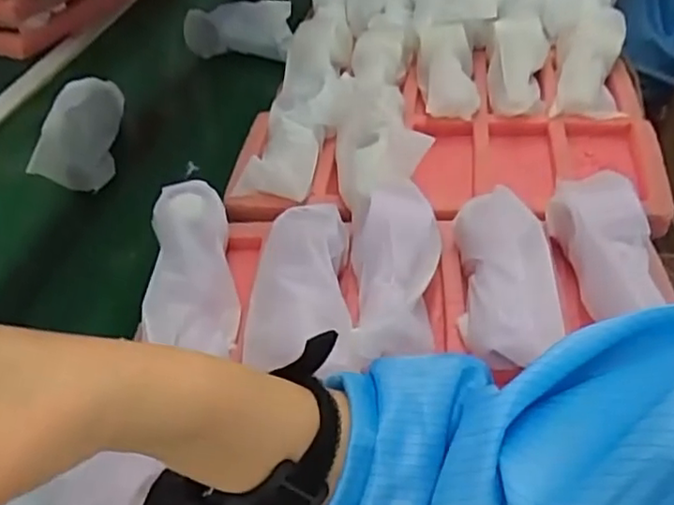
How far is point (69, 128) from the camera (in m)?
0.72
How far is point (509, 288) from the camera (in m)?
0.50
